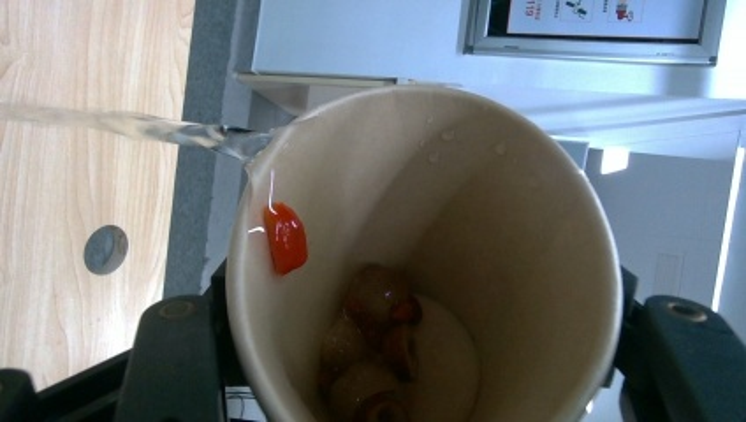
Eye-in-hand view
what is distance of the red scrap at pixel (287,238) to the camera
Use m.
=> 0.086
